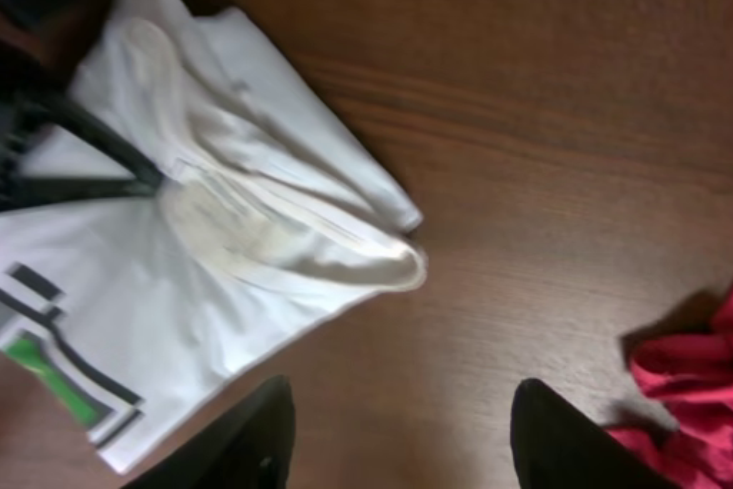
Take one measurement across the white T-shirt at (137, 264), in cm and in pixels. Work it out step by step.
True span ≈ 21.0 cm
Edges: (30, 369), (312, 95)
Span in pixels = √((312 − 30)² + (369 − 95)²) = 393 px
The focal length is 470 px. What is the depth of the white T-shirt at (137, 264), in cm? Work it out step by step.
Depth = focal length × true span / span in pixels = 470 × 21.0 / 393 = 25.1 cm
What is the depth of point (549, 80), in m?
0.255
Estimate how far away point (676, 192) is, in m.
0.268
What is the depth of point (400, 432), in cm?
31.3
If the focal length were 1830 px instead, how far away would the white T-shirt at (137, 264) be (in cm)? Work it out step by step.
Depth = focal length × true span / span in pixels = 1830 × 21.0 / 393 = 97.8 cm
